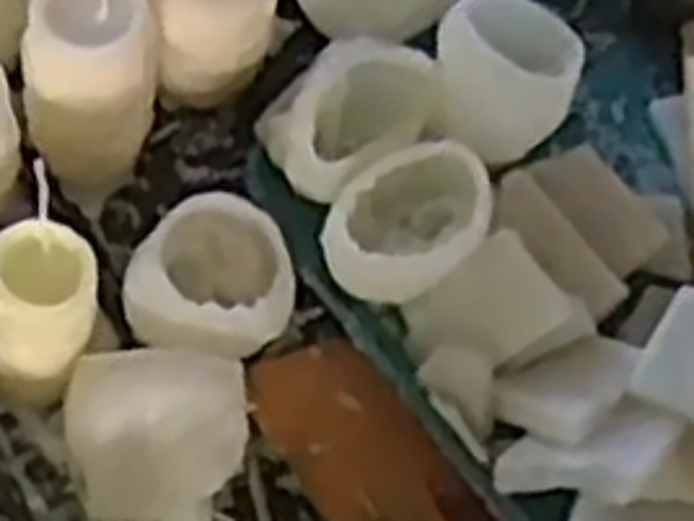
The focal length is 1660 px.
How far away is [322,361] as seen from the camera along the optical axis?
84.0cm

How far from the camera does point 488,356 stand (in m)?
0.803

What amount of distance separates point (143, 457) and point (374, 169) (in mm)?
177

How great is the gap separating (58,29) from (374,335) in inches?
8.47

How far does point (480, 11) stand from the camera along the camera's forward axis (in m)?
0.842

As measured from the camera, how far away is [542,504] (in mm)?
786

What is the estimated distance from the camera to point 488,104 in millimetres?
842

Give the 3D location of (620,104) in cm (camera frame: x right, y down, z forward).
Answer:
(14.5, -8.4, 92.0)

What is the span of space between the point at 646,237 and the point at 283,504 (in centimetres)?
22.2

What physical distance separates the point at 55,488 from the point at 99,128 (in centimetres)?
18.3

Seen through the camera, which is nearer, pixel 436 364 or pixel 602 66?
pixel 436 364

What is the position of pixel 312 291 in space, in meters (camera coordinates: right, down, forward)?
(-0.018, 0.016, 0.842)

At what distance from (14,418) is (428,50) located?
0.277m

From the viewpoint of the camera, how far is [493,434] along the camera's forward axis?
801 millimetres

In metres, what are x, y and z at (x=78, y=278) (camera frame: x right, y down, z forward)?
(-0.119, 0.008, 0.731)

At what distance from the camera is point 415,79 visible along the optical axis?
844 mm

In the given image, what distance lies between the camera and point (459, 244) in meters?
0.804

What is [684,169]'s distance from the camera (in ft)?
2.905

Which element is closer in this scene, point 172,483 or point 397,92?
point 172,483

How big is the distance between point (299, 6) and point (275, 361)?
207 mm

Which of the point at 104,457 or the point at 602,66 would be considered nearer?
the point at 104,457
